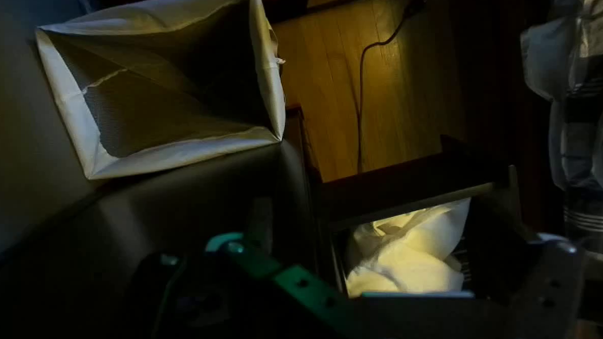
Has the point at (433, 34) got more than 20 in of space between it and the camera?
yes
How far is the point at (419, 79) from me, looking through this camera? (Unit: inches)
52 in
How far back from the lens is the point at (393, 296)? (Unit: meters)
0.10 m
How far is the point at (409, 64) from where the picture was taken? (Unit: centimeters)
131 cm
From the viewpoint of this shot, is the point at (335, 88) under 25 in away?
no
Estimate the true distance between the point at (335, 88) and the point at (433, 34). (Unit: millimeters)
375 mm
